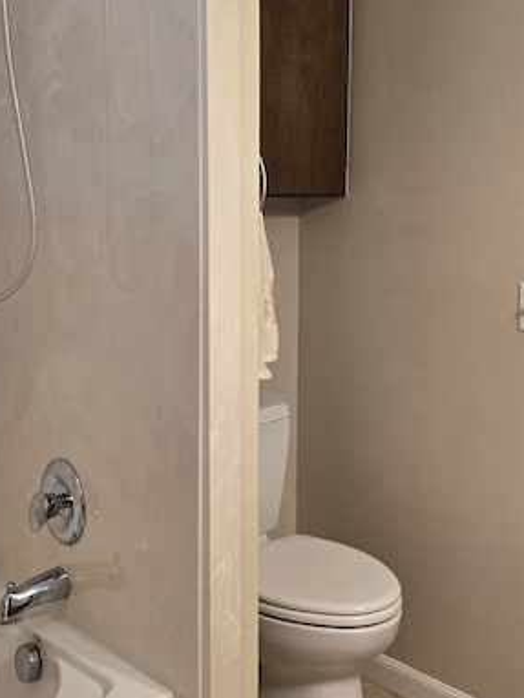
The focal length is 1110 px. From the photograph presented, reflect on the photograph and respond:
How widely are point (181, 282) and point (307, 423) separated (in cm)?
138

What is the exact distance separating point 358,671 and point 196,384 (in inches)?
39.2

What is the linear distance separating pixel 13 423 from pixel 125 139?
78cm

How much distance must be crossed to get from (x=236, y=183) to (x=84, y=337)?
1.71 ft

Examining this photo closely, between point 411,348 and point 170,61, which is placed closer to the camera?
point 170,61

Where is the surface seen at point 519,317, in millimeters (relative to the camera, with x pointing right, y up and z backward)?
(613, 78, -2627)

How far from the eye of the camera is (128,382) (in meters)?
2.16

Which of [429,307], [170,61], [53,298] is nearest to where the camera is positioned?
[170,61]

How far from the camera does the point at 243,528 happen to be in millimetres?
2068

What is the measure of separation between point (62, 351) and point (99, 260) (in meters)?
0.25

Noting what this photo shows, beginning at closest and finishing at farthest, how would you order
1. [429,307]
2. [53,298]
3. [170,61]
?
[170,61]
[53,298]
[429,307]

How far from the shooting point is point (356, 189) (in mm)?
3032

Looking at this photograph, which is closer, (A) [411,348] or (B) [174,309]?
(B) [174,309]

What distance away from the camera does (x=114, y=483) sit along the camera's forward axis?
223 cm

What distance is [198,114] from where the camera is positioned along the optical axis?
74.3 inches

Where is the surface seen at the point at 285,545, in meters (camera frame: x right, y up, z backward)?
(0.06, -0.49, -2.87)

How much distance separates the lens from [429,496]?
2.93m

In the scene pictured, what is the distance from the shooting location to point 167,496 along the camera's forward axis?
2.08 metres

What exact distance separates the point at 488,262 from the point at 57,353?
106cm

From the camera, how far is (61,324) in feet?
7.67

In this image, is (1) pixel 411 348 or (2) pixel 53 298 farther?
(1) pixel 411 348

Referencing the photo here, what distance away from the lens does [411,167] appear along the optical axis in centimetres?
286

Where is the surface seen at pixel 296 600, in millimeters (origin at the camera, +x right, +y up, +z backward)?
(79, -553, -2540)
